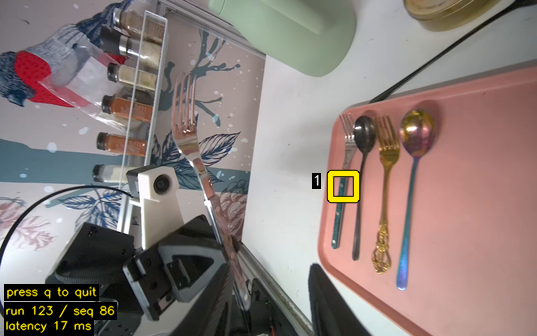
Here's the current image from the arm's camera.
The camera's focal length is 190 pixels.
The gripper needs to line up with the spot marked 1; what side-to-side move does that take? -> Right by 122 millimetres.
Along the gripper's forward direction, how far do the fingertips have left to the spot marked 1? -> 208 millimetres.
